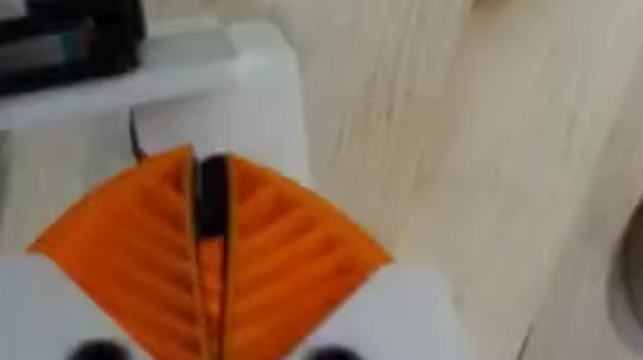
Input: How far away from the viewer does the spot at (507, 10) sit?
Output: 40.9 cm or so.
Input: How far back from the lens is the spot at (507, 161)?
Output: Somewhere near 44.1 cm.
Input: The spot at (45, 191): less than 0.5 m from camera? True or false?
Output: True.
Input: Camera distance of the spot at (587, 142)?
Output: Estimated at 44.8 cm.
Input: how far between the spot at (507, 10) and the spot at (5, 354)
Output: Roughly 32.2 cm.
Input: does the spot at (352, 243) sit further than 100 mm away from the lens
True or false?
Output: True.
